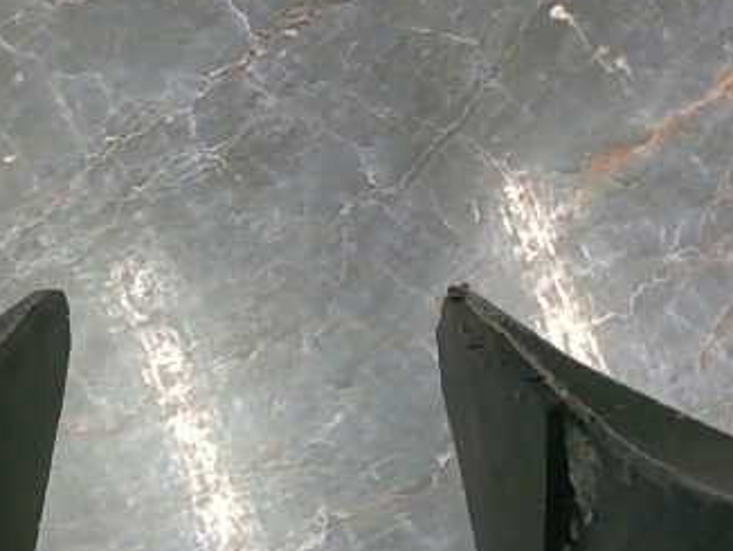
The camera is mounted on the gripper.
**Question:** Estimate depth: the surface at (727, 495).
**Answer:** 69 millimeters

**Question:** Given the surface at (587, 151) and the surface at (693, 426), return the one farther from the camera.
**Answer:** the surface at (587, 151)

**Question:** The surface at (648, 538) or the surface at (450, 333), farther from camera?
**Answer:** the surface at (450, 333)

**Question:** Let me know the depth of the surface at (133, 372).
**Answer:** 308 millimeters

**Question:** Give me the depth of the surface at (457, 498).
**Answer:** 310 millimeters

